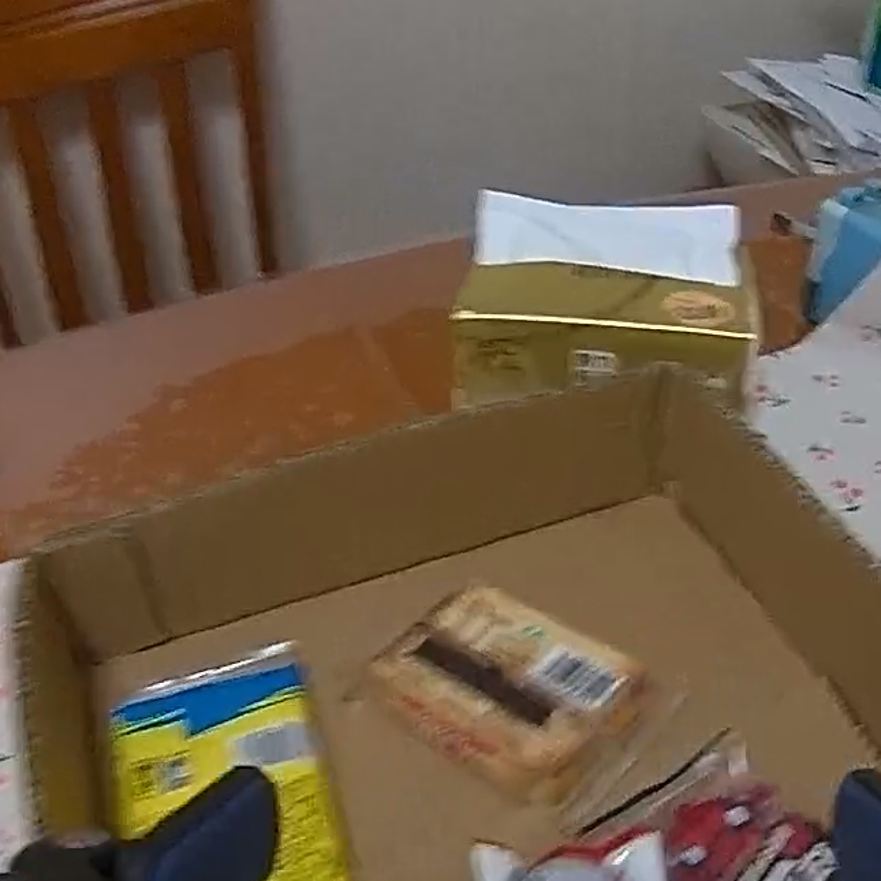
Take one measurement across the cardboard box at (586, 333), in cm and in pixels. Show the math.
True size ~ 13.2 cm
Endpoints: (452, 335), (758, 331)
Size in pixels = sqrt((758 - 452)**2 + (335 - 331)**2) = 306 px
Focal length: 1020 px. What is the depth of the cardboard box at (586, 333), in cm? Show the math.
Depth = focal length * true size / size in pixels = 1020 * 13.2 / 306 = 44.0 cm
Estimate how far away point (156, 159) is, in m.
1.028
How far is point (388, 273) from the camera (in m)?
0.572
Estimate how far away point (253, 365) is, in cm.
50.3
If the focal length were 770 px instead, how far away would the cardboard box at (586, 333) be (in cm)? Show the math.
Depth = focal length * true size / size in pixels = 770 * 13.2 / 306 = 33.2 cm
